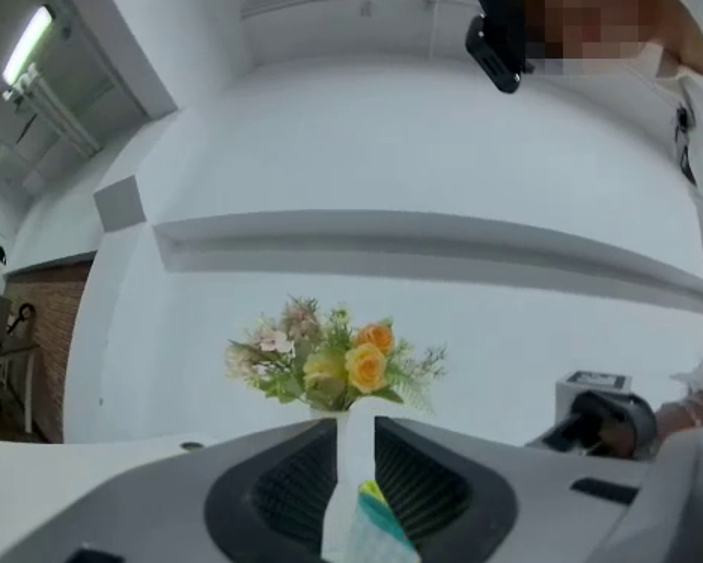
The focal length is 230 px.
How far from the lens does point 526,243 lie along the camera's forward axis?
66.3cm

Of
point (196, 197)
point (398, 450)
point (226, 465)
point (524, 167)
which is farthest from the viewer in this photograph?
point (196, 197)

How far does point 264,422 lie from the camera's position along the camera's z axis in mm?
601

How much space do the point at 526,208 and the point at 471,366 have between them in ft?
1.735

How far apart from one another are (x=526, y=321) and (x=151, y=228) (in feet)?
4.856

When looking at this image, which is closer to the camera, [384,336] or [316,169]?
[384,336]

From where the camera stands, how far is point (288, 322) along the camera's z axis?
0.300 meters

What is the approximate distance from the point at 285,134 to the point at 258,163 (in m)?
0.187

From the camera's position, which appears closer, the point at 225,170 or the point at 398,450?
the point at 398,450

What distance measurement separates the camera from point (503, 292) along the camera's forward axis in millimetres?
667

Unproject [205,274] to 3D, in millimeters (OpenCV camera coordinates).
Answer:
(-591, -39, 839)

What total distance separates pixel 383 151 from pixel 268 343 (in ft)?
2.514

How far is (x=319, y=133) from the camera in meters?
0.849

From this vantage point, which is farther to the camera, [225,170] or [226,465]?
[225,170]

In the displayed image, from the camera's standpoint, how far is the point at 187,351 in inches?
28.53

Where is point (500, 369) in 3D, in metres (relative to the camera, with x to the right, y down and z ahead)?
(0.454, 0.257, 0.579)

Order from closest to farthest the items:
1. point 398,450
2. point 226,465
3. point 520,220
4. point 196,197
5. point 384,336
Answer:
point 226,465 → point 398,450 → point 384,336 → point 520,220 → point 196,197

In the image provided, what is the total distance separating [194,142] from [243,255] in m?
0.725

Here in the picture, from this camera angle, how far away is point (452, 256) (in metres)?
0.737

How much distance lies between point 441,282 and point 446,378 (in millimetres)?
303

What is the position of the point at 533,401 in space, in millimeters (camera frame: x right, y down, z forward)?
(566, 354, 524)

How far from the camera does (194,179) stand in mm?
857

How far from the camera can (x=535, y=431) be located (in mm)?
487
